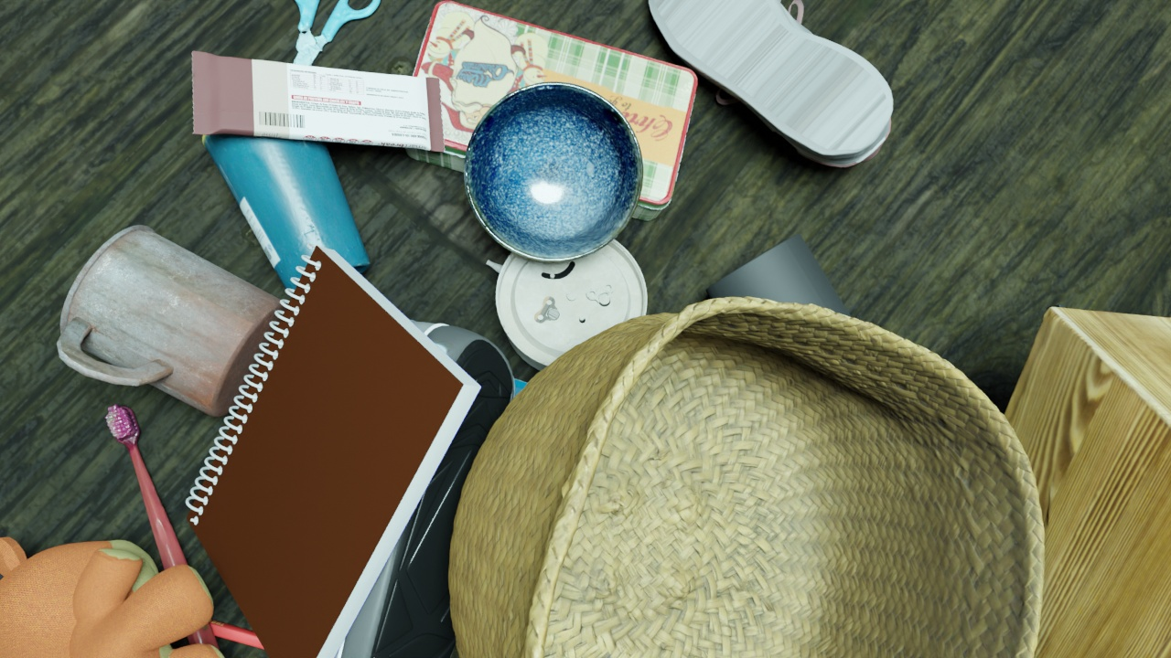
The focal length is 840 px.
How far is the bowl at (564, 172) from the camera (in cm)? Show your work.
Edges: (553, 83), (553, 262)
True size parallel to the image plane ≈ 12.0 cm
Apparent size = 262 - 83 = 179 px
Distance = focal length · true size / apparent size = 840 · 12.0 / 179 = 56.3 cm
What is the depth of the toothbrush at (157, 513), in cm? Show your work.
Edges: (115, 405), (205, 644)
True size parallel to the image plane ≈ 16.8 cm
Apparent size = √((205 - 115)² + (644 - 405)²) = 255 px
Distance = focal length · true size / apparent size = 840 · 16.8 / 255 = 55.3 cm
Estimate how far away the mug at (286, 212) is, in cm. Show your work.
Edges: (205, 136), (289, 287)
True size parallel to the image plane ≈ 12.0 cm
Apparent size = √((289 - 205)² + (287 - 136)²) = 173 px
Distance = focal length · true size / apparent size = 840 · 12.0 / 173 = 58.3 cm
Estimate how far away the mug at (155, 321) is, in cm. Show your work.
Edges: (74, 280), (249, 364)
True size parallel to the image plane ≈ 12.3 cm
Apparent size = √((249 - 74)² + (364 - 280)²) = 194 px
Distance = focal length · true size / apparent size = 840 · 12.3 / 194 = 53.3 cm
